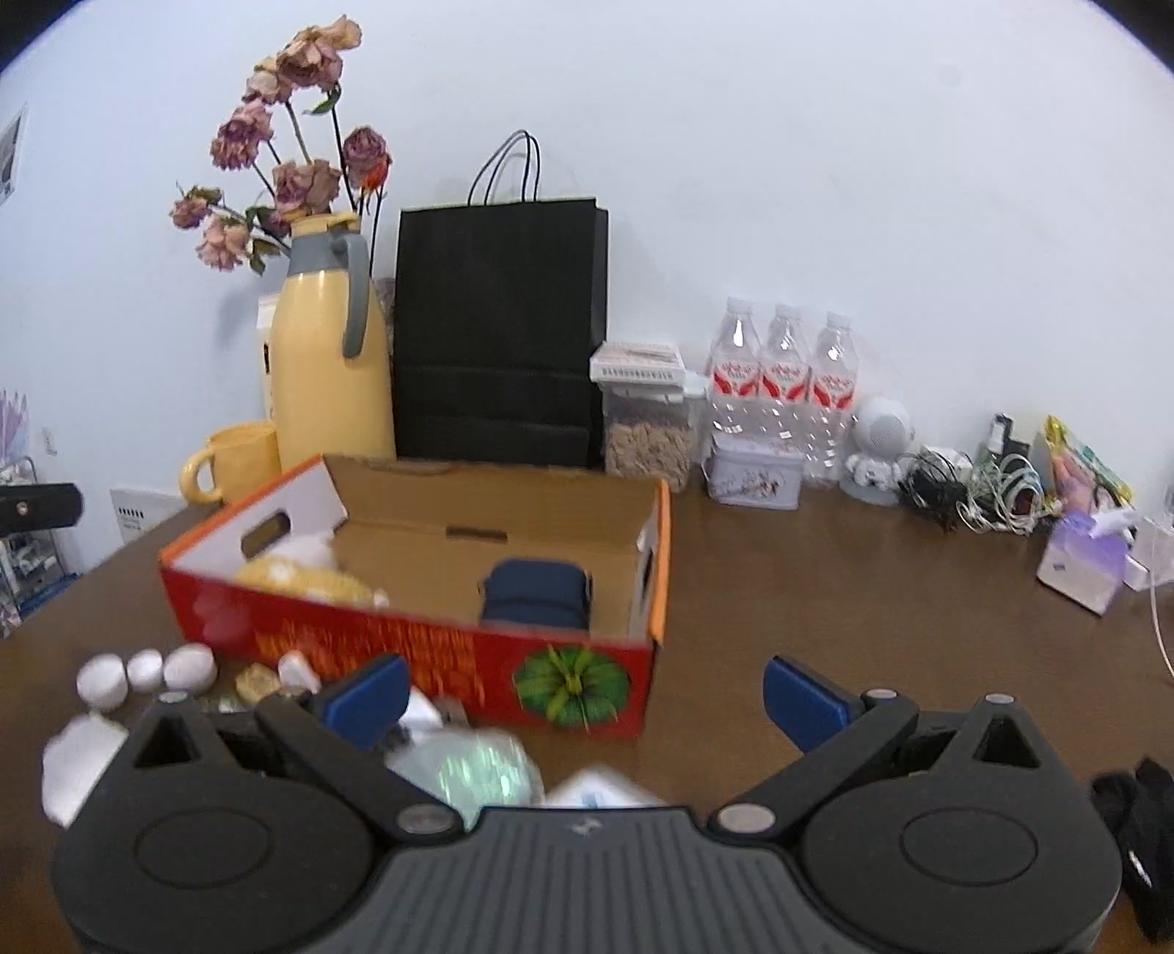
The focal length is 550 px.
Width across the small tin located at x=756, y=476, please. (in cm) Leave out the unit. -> 11.5
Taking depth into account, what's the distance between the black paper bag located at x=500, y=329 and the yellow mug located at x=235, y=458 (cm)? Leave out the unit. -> 34.2
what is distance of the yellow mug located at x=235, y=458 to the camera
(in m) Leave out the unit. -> 0.523
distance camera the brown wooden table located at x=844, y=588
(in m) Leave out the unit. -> 0.439
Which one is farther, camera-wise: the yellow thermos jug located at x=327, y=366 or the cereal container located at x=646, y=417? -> cereal container
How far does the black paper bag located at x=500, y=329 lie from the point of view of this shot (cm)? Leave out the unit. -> 59.8
